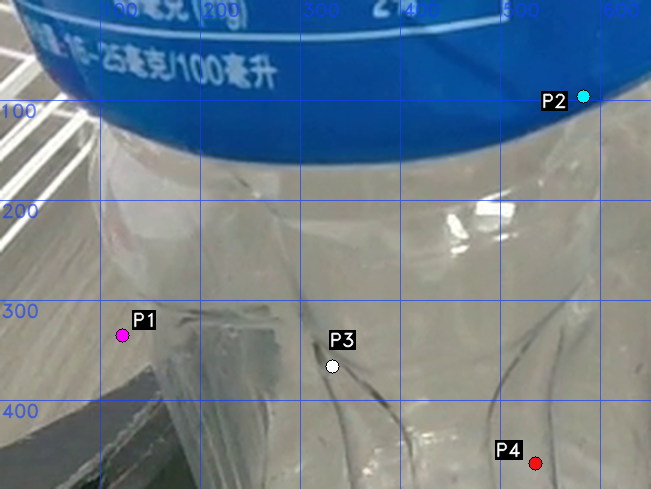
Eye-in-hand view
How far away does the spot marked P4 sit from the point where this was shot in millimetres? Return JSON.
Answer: {"result_mm": 92}
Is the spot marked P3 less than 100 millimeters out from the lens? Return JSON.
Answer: {"result": true}
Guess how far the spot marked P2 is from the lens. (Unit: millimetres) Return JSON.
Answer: {"result_mm": 62}
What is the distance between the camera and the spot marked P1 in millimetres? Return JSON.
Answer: {"result_mm": 480}
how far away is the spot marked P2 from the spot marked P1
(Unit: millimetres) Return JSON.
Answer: {"result_mm": 437}
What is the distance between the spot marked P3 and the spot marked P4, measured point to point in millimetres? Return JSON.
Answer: {"result_mm": 24}
